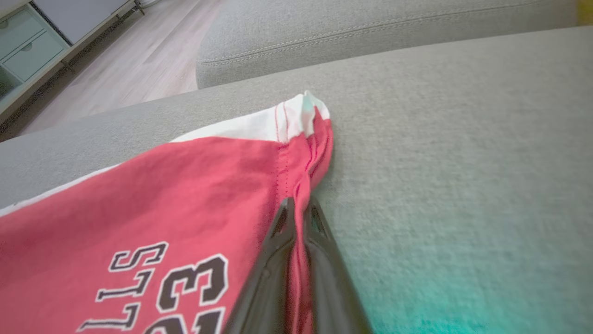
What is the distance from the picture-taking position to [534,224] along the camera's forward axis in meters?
0.078

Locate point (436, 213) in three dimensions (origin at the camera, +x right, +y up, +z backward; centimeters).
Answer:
(5.5, -1.1, -8.9)

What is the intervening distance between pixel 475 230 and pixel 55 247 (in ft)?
0.595

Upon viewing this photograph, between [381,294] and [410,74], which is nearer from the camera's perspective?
[381,294]

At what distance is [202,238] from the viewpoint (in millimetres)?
93

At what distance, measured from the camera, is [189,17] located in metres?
1.713

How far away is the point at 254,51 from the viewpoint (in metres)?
0.327

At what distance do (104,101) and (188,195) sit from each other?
160.9 centimetres

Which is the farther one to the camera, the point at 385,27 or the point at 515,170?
the point at 385,27

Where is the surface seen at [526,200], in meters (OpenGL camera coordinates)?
(0.088, -0.006, -0.083)

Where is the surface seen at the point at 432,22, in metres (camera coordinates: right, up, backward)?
(0.163, 0.195, -0.264)

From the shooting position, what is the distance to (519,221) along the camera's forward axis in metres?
0.080

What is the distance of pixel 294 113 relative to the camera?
4.46 inches

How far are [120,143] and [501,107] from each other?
26.3cm

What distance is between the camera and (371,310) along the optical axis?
7.5cm

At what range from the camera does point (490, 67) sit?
5.35 inches

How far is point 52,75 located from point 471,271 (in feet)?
9.198

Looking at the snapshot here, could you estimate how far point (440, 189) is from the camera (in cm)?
9.4

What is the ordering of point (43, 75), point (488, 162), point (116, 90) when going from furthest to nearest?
point (43, 75), point (116, 90), point (488, 162)

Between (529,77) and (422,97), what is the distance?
0.061 m

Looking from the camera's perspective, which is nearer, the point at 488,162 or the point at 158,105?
the point at 488,162

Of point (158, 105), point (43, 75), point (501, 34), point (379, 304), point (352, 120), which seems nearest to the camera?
point (379, 304)
